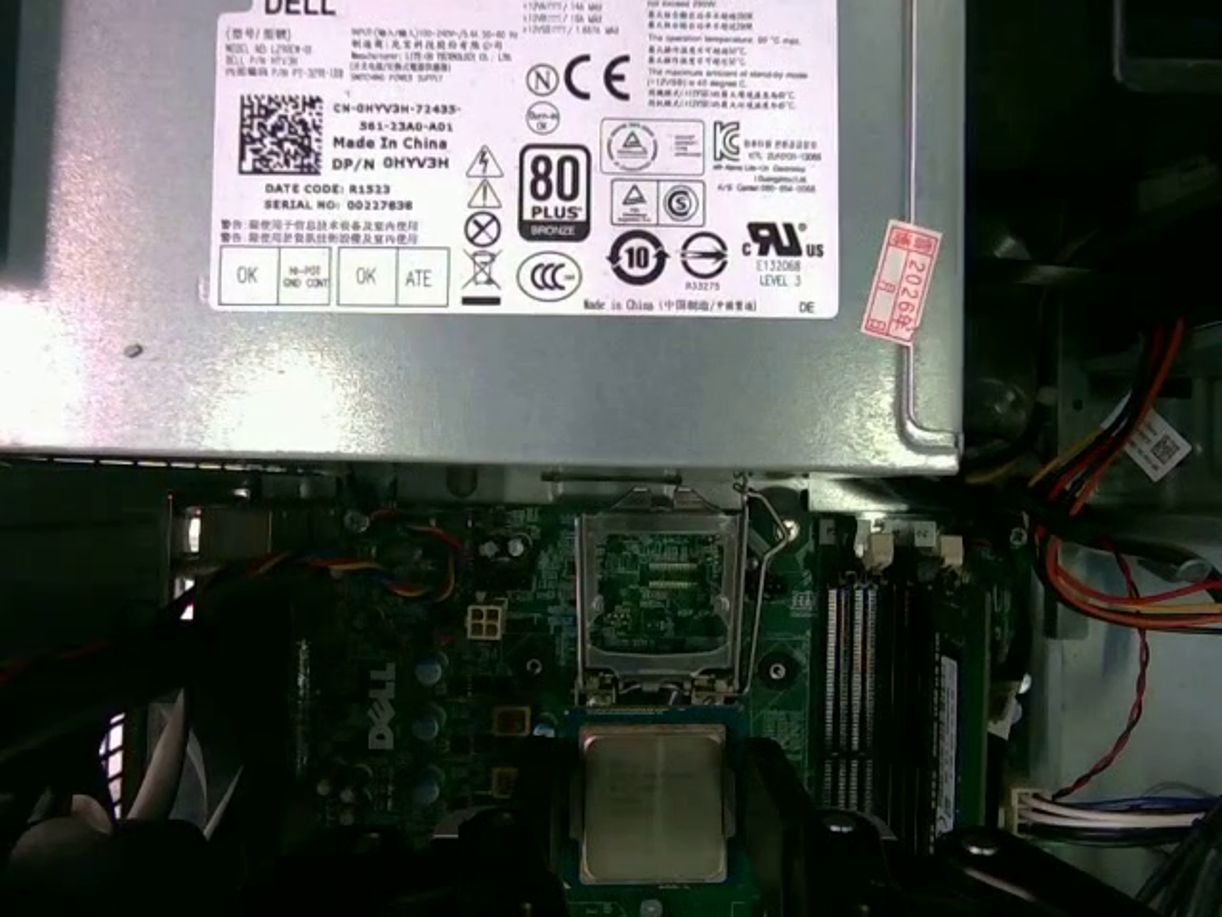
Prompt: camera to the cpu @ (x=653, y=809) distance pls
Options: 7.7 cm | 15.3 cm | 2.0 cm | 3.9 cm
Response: 15.3 cm

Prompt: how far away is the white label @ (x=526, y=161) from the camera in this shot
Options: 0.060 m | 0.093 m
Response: 0.093 m

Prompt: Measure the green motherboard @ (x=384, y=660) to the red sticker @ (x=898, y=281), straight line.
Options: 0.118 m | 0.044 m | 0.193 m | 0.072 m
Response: 0.193 m

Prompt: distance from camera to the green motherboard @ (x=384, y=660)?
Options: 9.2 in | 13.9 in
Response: 9.2 in

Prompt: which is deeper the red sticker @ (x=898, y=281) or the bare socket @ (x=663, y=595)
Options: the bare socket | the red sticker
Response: the bare socket

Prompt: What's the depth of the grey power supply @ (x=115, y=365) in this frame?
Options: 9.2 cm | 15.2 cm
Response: 9.2 cm

